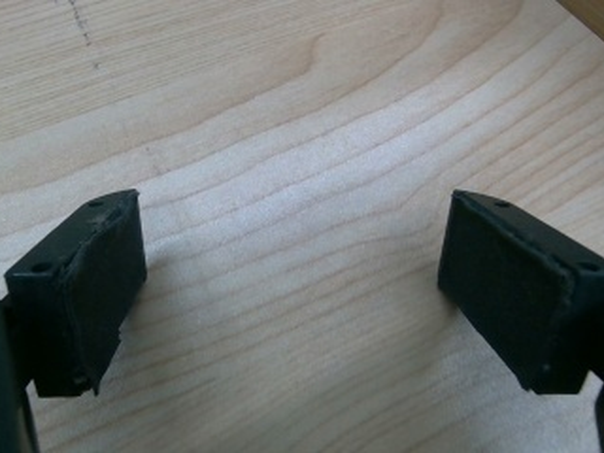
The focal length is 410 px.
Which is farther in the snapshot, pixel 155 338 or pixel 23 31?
pixel 23 31

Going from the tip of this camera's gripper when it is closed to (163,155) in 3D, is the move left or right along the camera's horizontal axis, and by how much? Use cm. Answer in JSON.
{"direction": "left", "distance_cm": 3.9}

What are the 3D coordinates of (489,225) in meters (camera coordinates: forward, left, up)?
(0.080, -0.035, 0.000)

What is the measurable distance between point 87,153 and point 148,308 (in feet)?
0.16

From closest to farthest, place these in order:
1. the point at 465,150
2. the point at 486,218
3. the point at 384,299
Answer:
the point at 486,218
the point at 384,299
the point at 465,150

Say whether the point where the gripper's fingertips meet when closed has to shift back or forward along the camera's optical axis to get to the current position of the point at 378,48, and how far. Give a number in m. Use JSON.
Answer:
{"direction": "forward", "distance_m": 0.025}

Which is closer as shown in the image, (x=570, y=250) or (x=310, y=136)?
(x=570, y=250)

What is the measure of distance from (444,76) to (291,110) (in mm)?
52

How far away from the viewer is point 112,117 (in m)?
0.12

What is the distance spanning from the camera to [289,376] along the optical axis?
0.298 ft

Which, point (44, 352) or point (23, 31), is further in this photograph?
point (23, 31)

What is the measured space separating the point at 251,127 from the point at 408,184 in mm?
47

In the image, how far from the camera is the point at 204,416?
0.09m

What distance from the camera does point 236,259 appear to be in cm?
10.1

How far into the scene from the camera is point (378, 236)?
0.11 m

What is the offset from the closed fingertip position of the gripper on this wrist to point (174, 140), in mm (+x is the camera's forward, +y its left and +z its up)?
(2, 37, 31)

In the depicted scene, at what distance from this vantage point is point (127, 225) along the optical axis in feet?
0.26

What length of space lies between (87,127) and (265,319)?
0.08 m

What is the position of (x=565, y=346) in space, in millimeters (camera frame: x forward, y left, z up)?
(69, -42, -19)

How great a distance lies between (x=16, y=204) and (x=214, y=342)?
0.07 metres

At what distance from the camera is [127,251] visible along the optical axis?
0.260 feet

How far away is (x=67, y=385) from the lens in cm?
6.2

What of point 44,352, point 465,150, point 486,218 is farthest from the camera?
point 465,150

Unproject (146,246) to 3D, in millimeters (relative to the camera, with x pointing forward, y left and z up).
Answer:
(100, 39, -5)

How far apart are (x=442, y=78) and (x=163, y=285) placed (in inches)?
4.19

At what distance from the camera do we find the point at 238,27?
0.14 meters

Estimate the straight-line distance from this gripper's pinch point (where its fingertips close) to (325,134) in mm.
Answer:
35
